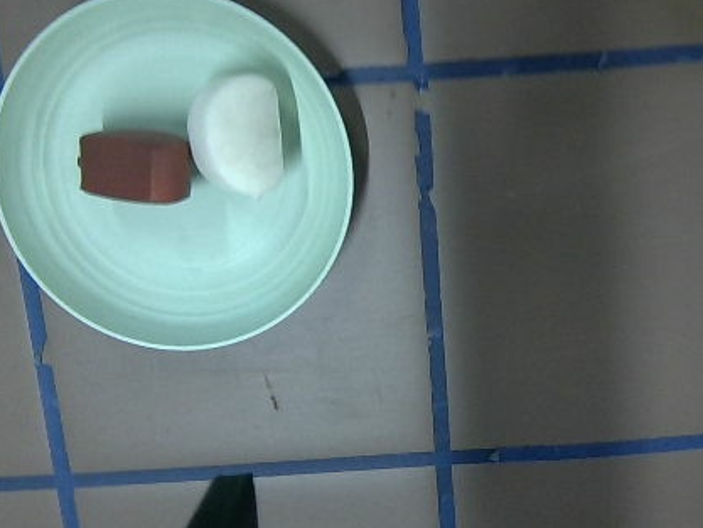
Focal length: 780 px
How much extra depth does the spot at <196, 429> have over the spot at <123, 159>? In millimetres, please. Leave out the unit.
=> 93
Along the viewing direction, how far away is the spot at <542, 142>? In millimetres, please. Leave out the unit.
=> 447
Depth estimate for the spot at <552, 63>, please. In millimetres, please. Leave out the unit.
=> 435
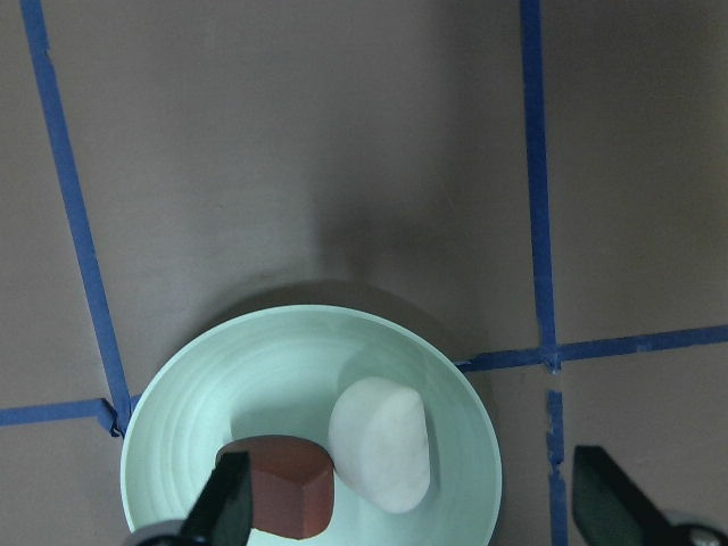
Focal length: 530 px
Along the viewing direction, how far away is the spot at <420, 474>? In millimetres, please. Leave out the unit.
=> 268
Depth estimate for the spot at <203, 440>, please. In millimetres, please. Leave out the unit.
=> 295
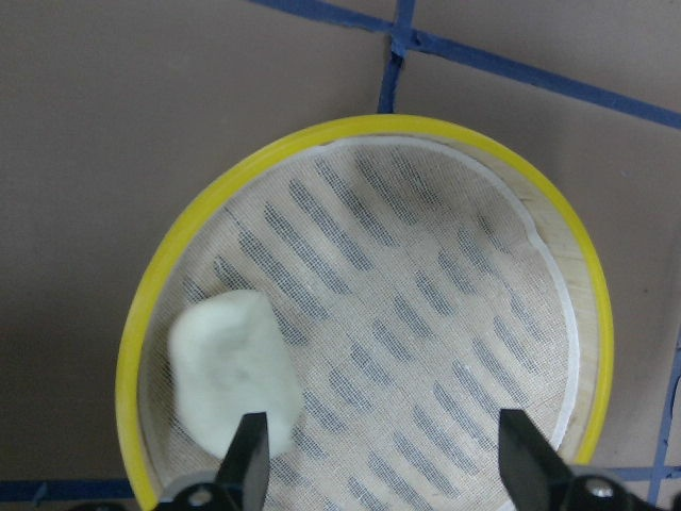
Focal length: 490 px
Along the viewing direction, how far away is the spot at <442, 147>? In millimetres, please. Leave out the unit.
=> 240
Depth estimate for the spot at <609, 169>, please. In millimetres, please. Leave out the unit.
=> 303
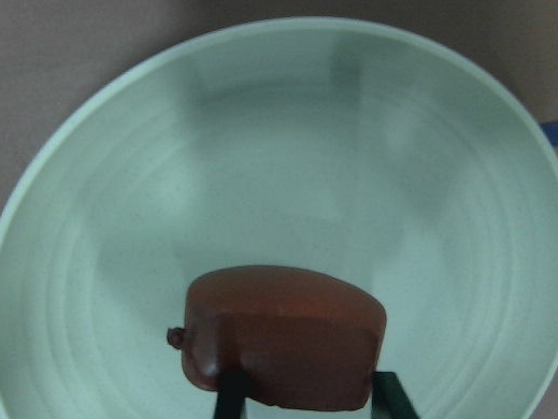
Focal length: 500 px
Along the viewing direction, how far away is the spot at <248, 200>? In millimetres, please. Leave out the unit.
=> 172
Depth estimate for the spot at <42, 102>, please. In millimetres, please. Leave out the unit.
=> 155
